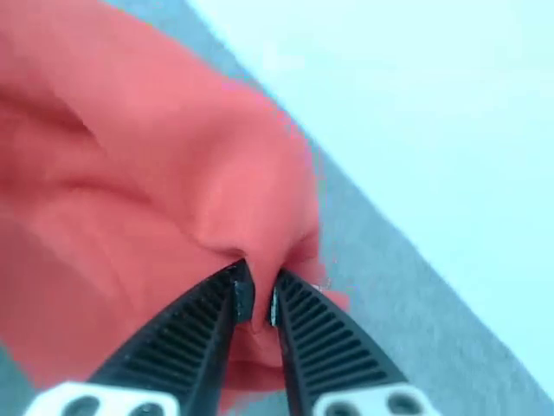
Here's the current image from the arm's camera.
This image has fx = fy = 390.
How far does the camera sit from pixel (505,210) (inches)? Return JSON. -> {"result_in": 17.0}
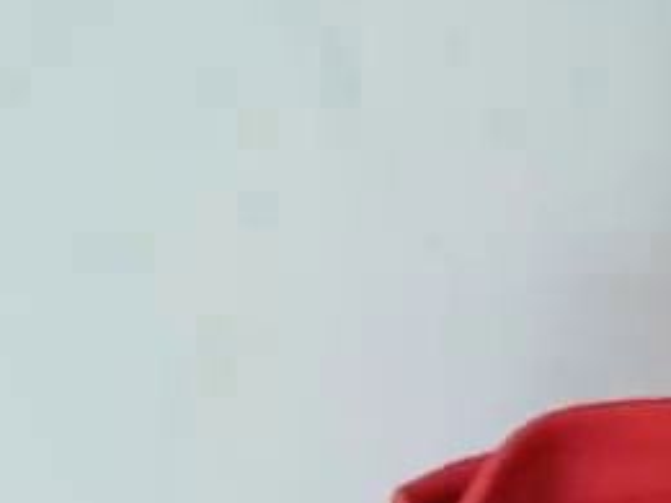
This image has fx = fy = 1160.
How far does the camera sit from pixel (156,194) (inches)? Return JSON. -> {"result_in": 10.1}
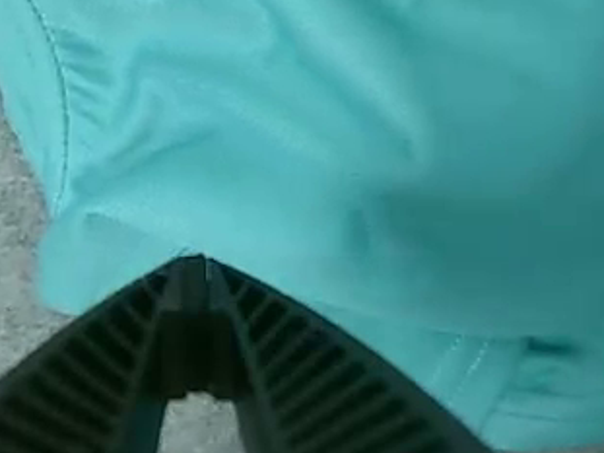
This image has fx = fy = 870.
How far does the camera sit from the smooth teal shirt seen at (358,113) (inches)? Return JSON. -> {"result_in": 6.8}
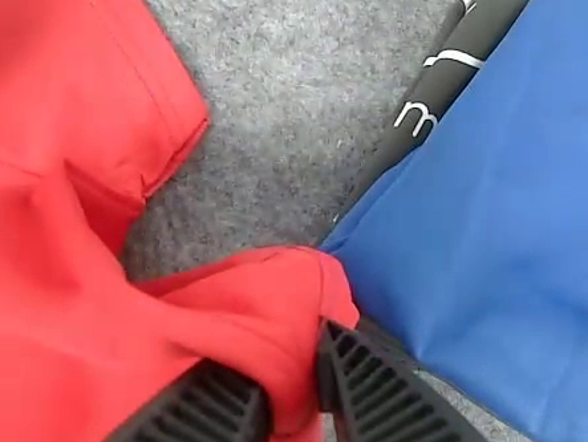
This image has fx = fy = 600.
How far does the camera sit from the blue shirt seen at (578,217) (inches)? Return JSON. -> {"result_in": 8.7}
